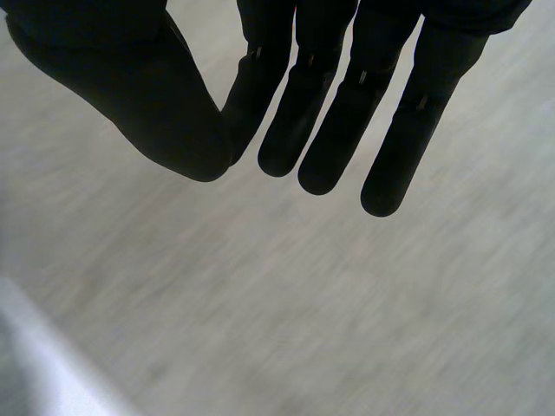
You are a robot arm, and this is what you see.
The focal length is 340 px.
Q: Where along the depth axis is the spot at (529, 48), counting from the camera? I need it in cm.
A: 64 cm
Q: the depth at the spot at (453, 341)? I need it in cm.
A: 53 cm
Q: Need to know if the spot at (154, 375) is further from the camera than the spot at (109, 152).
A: no
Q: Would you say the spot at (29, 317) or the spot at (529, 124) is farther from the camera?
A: the spot at (529, 124)
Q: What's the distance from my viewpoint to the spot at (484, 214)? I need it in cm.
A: 58 cm
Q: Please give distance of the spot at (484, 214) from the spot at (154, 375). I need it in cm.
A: 60 cm
